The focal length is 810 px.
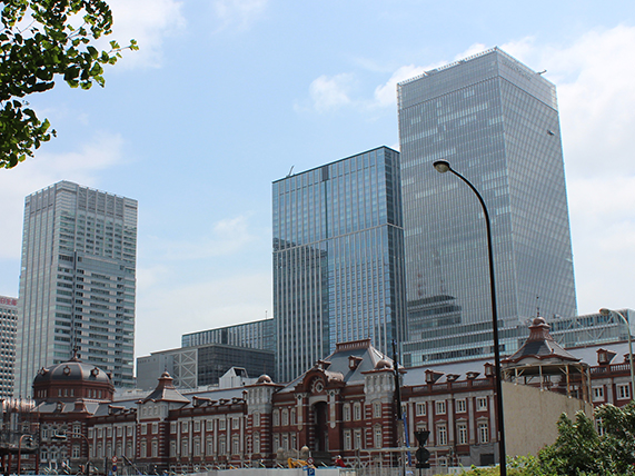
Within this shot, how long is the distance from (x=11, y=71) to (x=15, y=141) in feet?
3.01

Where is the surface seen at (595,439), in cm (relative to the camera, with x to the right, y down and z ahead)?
(833, 609, 2488)

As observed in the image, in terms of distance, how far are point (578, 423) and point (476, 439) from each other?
50.8 m

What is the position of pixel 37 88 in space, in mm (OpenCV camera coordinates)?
(-3692, -1971, 10453)

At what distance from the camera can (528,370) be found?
6136 cm

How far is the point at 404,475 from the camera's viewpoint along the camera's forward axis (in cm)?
4885

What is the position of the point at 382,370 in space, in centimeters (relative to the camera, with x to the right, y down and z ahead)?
(616, 1285, 7839)

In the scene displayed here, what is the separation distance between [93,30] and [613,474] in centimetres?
1858

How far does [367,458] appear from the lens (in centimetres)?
7746

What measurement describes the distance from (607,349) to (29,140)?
69355mm

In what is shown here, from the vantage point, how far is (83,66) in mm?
10605

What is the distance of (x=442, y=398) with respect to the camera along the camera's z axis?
251ft

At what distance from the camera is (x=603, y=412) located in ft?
89.9

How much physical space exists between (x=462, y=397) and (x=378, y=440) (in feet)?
29.3

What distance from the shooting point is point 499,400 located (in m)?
22.5

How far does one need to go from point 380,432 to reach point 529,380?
15322mm

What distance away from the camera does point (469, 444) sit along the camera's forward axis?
73104 millimetres

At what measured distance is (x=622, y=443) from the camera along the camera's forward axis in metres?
25.3
